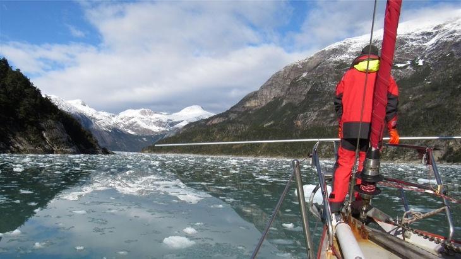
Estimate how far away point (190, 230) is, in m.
7.457
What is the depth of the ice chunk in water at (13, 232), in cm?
679.3
